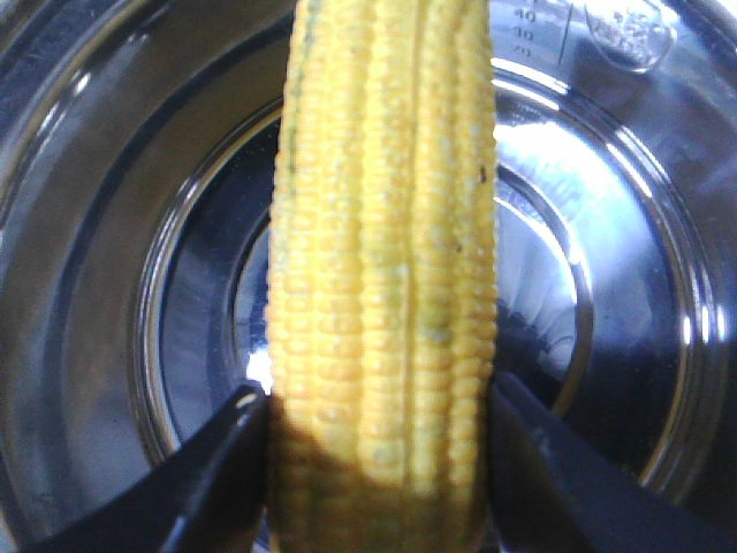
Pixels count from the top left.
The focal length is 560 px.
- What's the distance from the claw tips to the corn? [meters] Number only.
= 0.029
